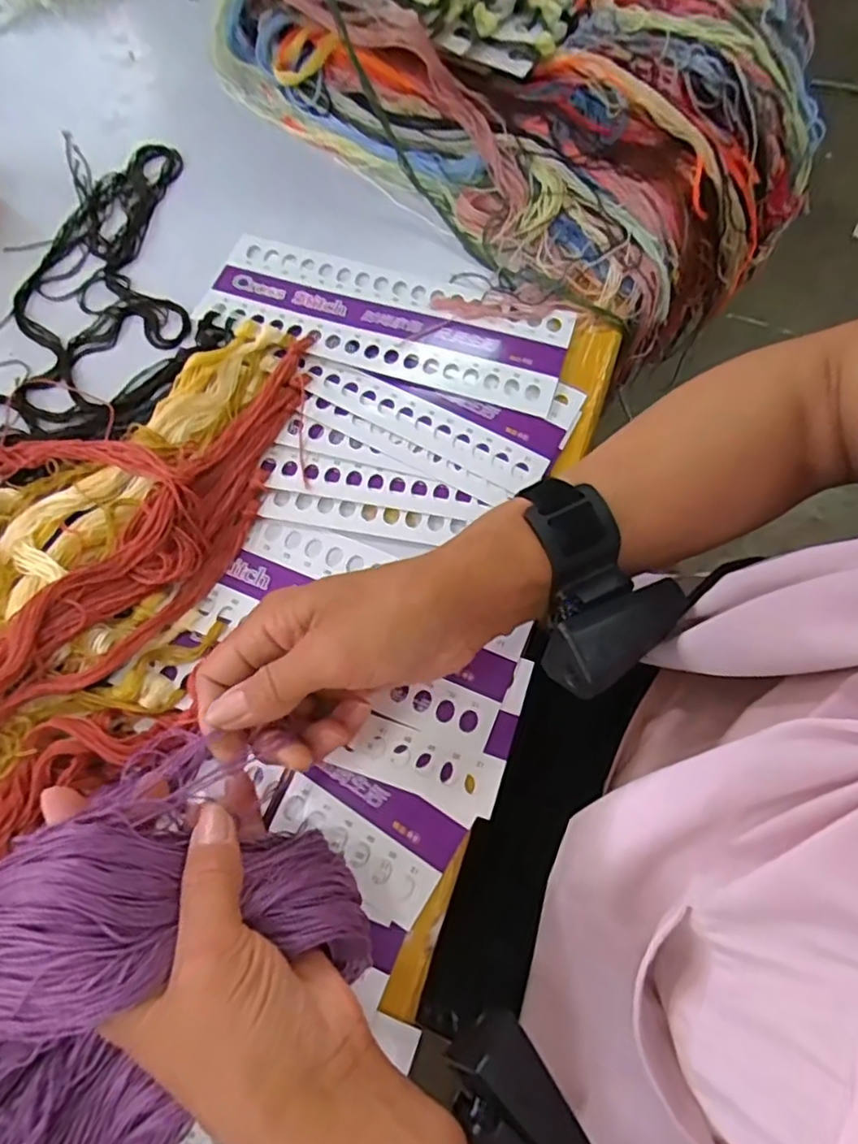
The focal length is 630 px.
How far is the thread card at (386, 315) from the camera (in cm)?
41.7
